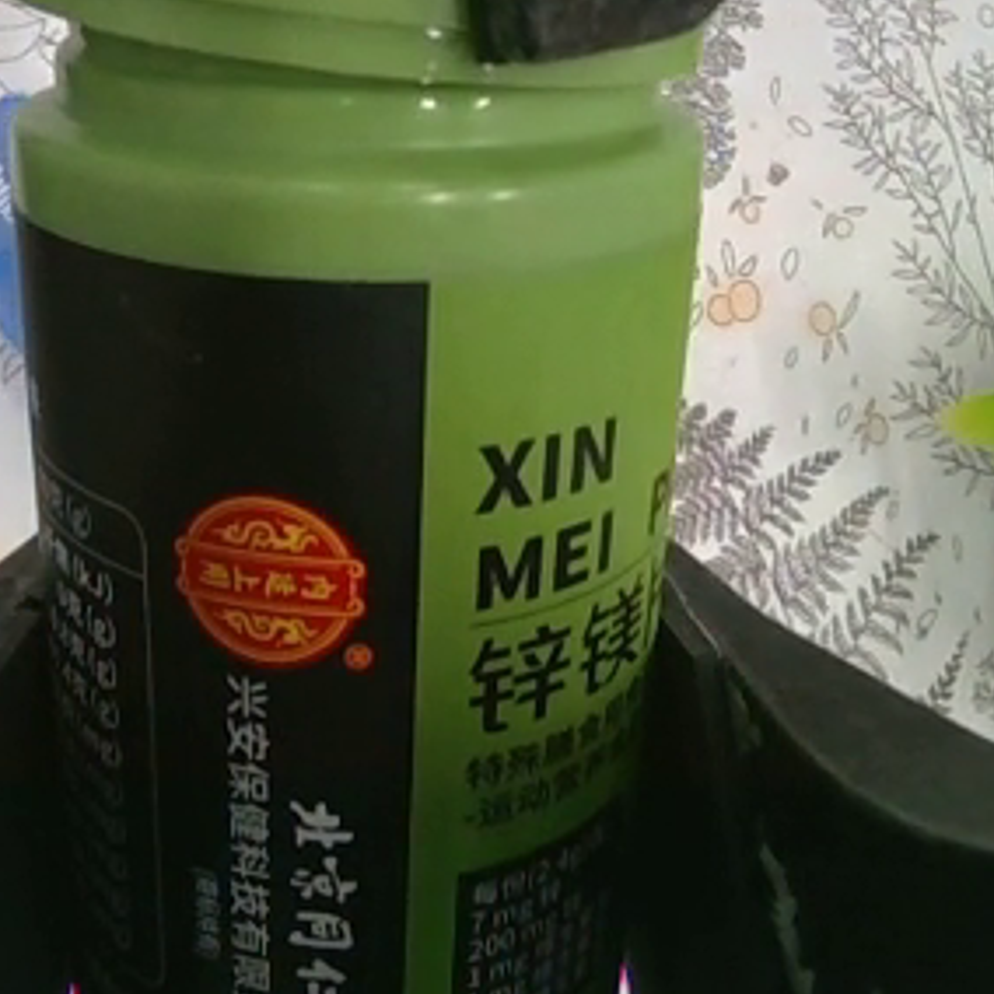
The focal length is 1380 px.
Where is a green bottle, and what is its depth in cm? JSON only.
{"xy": [355, 278], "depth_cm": 8.2}
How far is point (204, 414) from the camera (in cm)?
8.7
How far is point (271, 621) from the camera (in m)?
0.090
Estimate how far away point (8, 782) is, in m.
0.099
